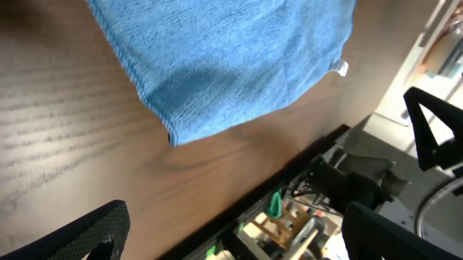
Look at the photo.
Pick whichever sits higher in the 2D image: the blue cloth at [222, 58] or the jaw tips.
the blue cloth at [222, 58]
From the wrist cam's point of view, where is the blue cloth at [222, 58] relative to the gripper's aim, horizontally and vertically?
left 0.8 centimetres, up 4.1 centimetres
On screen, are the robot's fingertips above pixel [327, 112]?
no
